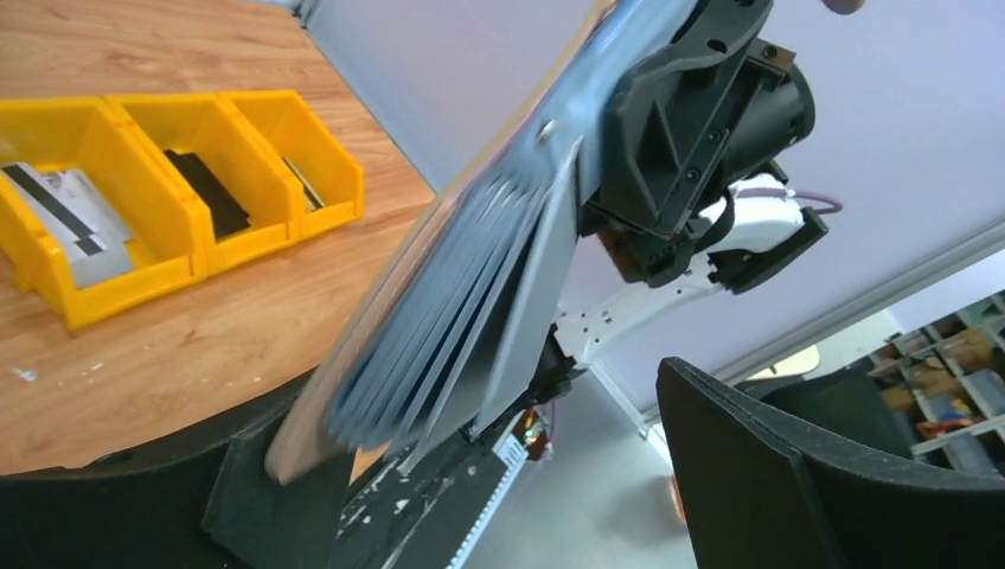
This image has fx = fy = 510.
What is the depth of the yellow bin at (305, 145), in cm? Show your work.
Real size ≈ 18.4 cm
Edges: (268, 91), (343, 223)
Apparent size = √((343 − 268)² + (223 − 91)²) = 152 px
Depth = focal length × real size / apparent size = 510 × 18.4 / 152 = 61.7 cm
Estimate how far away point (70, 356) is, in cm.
40.2
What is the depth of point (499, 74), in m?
0.88
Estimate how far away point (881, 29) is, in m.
0.66
